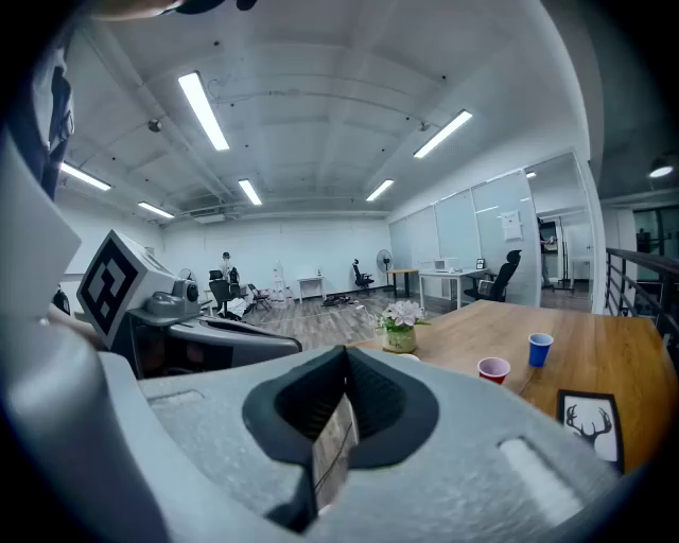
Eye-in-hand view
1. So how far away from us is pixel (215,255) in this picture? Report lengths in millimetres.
~4499 millimetres
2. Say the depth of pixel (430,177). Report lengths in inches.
~140.6 inches
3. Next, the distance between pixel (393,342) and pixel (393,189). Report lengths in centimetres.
~571.3 centimetres
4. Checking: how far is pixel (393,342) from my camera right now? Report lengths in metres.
~0.535 metres
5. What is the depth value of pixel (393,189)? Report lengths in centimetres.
~513.6 centimetres
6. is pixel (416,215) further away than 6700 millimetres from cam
No
